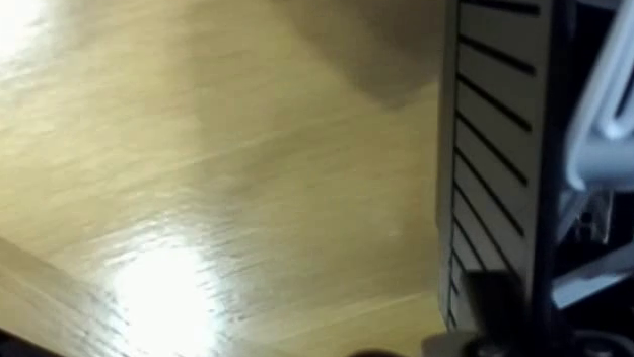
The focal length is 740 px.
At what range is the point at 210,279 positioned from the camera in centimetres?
26.7

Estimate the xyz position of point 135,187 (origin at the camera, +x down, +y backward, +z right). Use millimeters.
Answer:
(3, -258, -61)

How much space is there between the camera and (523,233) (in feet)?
0.448

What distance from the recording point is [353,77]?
0.256m

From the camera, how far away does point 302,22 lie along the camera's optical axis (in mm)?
250

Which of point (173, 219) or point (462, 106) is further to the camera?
point (173, 219)

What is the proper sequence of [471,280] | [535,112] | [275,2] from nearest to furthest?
[535,112], [471,280], [275,2]

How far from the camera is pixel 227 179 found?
26.0 centimetres

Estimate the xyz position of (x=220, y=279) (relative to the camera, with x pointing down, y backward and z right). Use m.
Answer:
(0.036, -0.267, -0.034)

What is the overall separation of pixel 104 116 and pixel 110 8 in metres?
0.034

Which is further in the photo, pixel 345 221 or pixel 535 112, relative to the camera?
pixel 345 221

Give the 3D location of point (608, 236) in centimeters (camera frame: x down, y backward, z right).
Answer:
(1.7, -20.7, 8.3)

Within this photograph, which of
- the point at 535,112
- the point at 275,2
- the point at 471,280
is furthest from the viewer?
the point at 275,2

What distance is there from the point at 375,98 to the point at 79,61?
0.097 meters

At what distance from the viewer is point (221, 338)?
0.892 ft

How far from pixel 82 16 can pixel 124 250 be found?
0.078 meters

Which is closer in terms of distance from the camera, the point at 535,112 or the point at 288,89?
the point at 535,112

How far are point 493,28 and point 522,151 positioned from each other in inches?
1.25

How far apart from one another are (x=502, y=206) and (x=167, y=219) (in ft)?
0.468

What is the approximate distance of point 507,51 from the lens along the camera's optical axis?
146 millimetres

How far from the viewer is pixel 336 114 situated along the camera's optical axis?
0.258m

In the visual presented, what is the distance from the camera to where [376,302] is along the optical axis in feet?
0.902

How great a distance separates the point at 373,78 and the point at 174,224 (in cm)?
8.5
